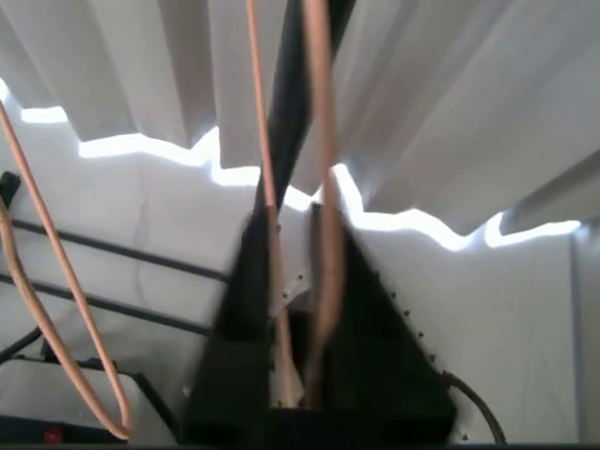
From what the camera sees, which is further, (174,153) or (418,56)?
(174,153)

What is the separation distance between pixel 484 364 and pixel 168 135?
1.013 metres

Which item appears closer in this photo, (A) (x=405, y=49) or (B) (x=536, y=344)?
(A) (x=405, y=49)

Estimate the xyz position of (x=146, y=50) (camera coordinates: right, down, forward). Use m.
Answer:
(-0.306, -0.349, 0.778)

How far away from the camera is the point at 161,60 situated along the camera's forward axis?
2.605 feet

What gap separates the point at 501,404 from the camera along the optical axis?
3.462ft

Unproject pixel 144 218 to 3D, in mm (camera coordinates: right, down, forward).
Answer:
(-418, -19, 1050)

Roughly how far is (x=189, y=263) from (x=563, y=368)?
3.298 feet

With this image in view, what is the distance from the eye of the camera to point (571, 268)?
1189 millimetres

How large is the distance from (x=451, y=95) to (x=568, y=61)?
0.164 m

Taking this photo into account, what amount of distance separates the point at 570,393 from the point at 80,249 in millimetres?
1311

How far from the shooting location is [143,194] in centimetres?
106.3

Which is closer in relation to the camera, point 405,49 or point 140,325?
point 405,49

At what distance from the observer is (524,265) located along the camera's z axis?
46.09 inches

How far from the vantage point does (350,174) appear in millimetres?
1085

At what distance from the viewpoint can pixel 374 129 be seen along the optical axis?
2.891 feet

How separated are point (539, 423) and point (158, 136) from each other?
4.007 feet

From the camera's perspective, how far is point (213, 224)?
3.514 ft

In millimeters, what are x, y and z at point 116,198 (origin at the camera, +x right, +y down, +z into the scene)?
(-496, -73, 1051)

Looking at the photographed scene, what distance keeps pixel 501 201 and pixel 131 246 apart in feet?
2.996

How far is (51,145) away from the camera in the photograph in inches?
41.43
